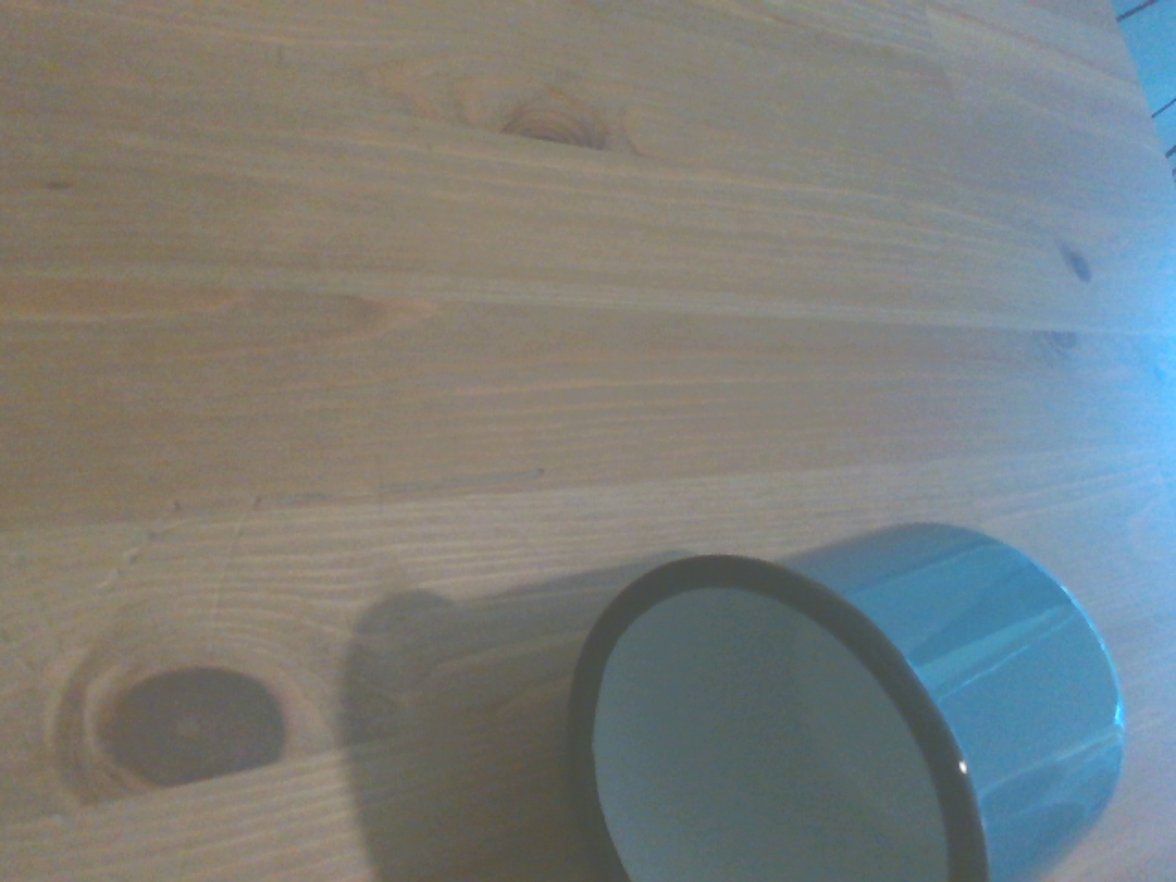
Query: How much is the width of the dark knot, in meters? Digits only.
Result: 0.019
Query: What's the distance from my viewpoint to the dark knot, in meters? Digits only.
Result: 0.196
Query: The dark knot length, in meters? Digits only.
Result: 0.031
